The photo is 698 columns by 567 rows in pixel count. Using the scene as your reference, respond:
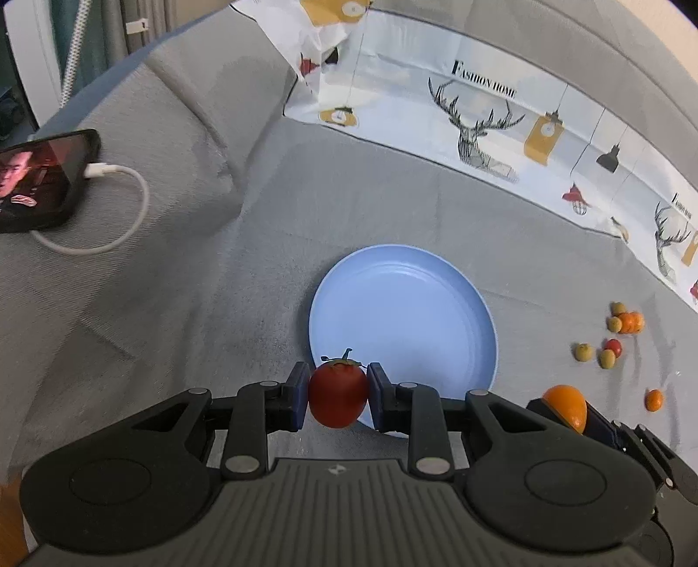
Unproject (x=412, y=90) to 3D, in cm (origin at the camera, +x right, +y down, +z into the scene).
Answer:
(12.7, -35.5, 48.4)

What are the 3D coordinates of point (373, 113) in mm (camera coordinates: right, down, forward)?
(54, -295, 476)

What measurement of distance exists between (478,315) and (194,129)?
326mm

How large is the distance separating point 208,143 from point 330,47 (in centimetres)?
33.2

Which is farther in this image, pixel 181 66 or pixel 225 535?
pixel 181 66

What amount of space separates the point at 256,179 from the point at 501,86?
0.446 metres

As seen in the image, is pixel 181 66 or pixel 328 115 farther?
pixel 328 115

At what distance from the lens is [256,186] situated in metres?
0.367

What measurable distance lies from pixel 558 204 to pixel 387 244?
0.395m

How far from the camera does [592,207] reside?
48.5 cm

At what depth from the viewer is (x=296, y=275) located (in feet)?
1.062

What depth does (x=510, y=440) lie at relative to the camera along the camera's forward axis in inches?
2.52

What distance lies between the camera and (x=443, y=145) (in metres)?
0.478

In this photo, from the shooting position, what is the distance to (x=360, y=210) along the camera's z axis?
38.1 cm

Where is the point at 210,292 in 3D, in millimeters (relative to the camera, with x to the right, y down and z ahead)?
(-125, 1, 296)

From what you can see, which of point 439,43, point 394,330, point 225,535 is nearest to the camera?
point 225,535

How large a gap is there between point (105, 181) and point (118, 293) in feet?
0.238

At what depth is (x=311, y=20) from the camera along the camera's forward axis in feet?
1.138

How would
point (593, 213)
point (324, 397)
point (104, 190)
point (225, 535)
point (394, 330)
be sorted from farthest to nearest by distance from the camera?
point (593, 213) > point (394, 330) > point (104, 190) > point (324, 397) > point (225, 535)

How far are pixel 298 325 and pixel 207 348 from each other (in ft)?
0.287

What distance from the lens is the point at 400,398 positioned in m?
0.101

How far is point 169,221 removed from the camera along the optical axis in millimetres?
205

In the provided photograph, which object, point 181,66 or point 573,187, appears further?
point 573,187
